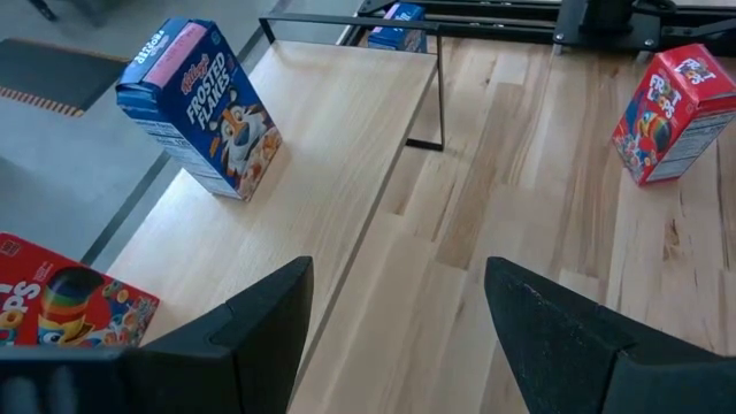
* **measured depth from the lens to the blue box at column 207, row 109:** 254 mm.
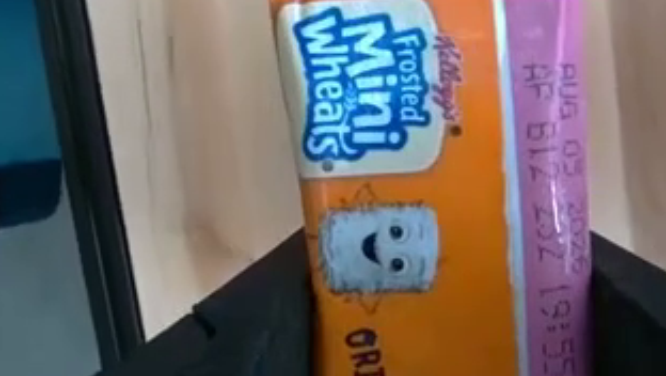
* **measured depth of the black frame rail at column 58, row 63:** 270 mm.
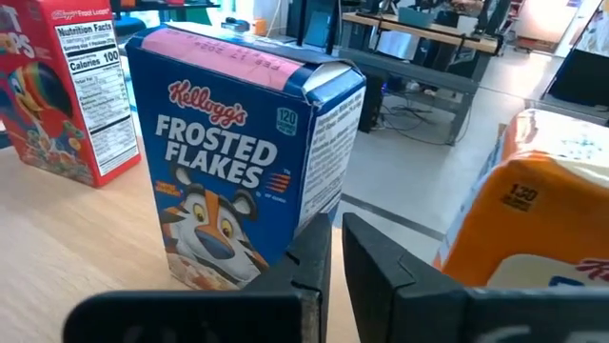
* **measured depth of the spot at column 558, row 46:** 4843 mm.
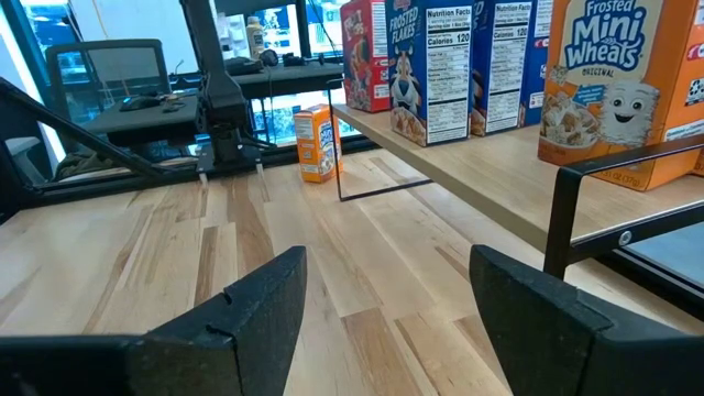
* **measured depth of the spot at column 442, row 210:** 507 mm.
